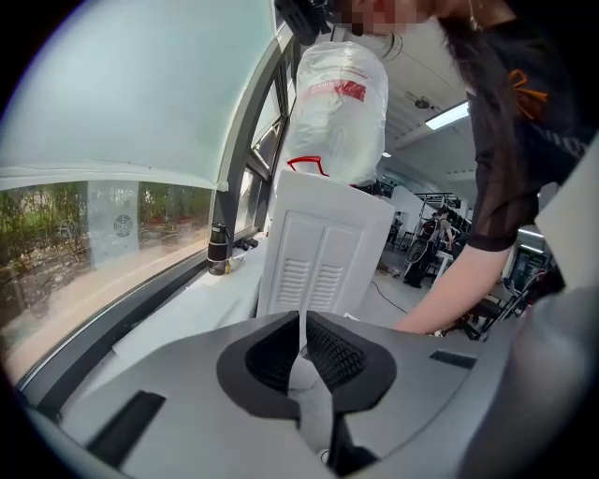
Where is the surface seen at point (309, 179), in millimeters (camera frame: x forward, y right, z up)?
(255, 15, 119)

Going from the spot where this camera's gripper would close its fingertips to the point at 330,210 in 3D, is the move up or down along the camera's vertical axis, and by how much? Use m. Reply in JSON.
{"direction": "up", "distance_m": 0.115}

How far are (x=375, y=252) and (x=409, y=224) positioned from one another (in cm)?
501.9

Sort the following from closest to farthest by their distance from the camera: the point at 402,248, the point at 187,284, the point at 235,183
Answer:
1. the point at 187,284
2. the point at 235,183
3. the point at 402,248

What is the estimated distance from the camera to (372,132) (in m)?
0.278

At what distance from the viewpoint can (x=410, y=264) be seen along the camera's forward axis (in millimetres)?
2034

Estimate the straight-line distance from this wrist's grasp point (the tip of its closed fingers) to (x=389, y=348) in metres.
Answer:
0.068

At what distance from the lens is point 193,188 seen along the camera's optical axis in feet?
1.849

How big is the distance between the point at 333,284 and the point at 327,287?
0.057ft

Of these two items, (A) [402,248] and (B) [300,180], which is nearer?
(B) [300,180]

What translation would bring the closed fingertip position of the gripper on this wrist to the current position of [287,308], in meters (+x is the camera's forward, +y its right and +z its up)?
(0.223, -0.042, -0.114)

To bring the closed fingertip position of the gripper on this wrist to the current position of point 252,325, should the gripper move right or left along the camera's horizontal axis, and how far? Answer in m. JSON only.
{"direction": "left", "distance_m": 0.040}

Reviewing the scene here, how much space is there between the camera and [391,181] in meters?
4.254

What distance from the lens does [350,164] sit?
31.5cm

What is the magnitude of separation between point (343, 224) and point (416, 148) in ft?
12.013

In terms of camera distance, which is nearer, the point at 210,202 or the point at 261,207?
the point at 210,202

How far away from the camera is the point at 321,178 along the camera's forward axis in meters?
0.257

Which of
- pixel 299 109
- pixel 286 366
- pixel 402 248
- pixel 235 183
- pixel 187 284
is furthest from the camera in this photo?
pixel 402 248

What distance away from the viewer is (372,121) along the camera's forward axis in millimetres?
266

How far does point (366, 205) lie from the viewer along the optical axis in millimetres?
281

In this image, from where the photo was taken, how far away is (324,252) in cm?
30.2

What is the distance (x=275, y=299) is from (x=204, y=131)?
726mm

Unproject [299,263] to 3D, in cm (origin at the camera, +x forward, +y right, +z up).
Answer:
(30.3, -0.6, -4.7)

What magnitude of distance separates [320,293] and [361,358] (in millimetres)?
292

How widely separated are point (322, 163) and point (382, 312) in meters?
1.523

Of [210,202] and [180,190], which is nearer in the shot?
[180,190]

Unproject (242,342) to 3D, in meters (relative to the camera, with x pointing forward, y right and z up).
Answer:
(0.061, -0.030, -0.052)
